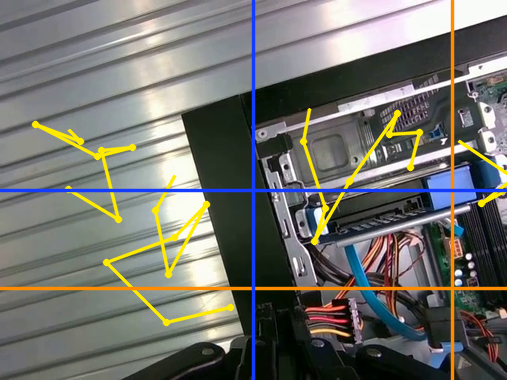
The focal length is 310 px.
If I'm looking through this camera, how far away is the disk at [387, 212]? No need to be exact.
Maybe 20 centimeters.
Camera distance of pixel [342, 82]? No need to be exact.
It's 18 centimeters away.
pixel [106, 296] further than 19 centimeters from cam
yes
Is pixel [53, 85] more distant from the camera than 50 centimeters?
no
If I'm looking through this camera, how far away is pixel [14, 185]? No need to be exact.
37 centimeters, roughly.
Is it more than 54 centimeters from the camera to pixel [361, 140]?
no
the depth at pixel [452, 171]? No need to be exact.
Around 19 centimeters.
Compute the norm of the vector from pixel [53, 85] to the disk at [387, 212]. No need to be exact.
Just about 39 centimeters.
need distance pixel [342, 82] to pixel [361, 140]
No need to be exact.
18 centimeters
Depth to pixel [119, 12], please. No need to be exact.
About 36 centimeters.
